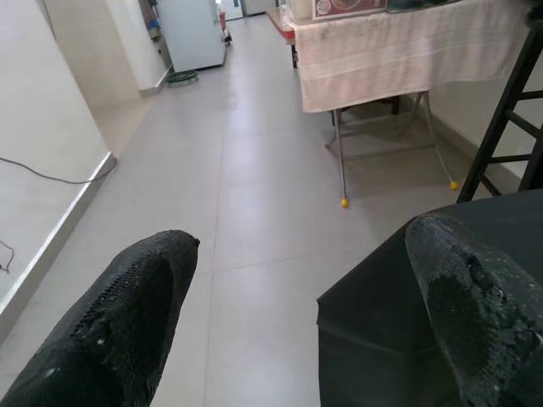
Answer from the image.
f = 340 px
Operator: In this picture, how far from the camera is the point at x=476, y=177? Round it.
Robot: The point at x=476, y=177 lies at roughly 1.05m from the camera.
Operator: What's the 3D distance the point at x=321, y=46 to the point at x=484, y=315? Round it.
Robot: The segment joining the point at x=321, y=46 and the point at x=484, y=315 has a length of 0.92m.
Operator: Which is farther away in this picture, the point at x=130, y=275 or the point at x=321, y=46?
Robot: As for the point at x=130, y=275 and the point at x=321, y=46, the farther away is the point at x=321, y=46.
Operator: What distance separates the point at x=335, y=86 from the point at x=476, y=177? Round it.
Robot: The point at x=476, y=177 lies at a distance from the point at x=335, y=86 of about 0.52m.
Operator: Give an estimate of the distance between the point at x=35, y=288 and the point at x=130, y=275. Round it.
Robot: Taking depth into account, the point at x=35, y=288 and the point at x=130, y=275 are 1.43m apart.
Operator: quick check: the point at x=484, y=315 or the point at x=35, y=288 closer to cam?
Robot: Depth-wise, of the point at x=484, y=315 and the point at x=35, y=288, the nearer is the point at x=484, y=315.
